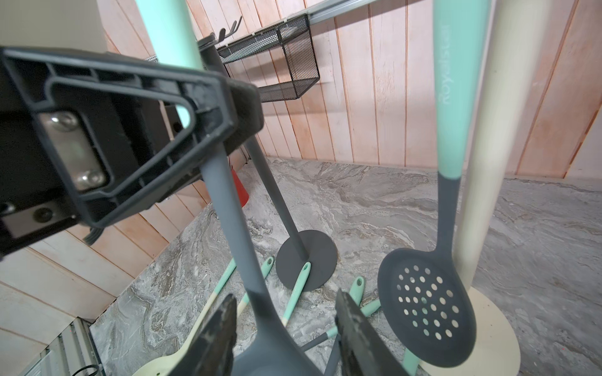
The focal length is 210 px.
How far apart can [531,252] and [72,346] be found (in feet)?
3.195

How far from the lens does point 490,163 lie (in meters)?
0.131

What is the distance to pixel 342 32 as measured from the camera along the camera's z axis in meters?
0.487

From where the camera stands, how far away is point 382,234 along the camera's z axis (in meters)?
0.452

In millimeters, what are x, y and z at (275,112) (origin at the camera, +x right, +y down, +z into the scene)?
(-49, -247, 757)

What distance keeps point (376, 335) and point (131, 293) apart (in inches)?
28.42

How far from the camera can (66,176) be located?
8.6cm

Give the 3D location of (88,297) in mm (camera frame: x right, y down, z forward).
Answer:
(-554, 291, 582)

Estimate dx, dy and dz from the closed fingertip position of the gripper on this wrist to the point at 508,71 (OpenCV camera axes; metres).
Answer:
(0.107, -0.102, 0.007)

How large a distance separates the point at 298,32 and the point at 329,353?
566mm

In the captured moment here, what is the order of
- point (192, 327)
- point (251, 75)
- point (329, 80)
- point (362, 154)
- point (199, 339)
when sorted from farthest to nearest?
point (251, 75), point (362, 154), point (329, 80), point (192, 327), point (199, 339)

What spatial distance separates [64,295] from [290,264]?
1.963ft

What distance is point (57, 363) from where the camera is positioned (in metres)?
0.492

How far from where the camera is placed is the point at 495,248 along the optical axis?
14.10 inches

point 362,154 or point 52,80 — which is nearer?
point 52,80

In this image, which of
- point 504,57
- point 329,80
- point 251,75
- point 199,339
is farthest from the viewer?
point 251,75

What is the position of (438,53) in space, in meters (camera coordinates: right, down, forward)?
(0.068, -0.056, 0.096)

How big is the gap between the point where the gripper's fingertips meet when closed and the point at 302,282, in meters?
0.354

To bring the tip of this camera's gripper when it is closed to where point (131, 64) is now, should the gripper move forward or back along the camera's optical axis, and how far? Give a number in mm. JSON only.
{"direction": "back", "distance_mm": 23}

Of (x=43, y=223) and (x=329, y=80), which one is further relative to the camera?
(x=329, y=80)

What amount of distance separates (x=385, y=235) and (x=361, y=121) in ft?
1.000

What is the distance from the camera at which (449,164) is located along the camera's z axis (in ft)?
0.419

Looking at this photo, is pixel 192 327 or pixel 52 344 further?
pixel 52 344

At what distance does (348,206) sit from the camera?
0.540 metres

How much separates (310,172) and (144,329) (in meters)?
0.582

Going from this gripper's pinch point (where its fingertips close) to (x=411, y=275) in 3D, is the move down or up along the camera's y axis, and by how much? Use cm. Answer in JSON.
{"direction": "down", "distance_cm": 4.5}

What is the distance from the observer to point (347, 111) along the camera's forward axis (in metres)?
0.597
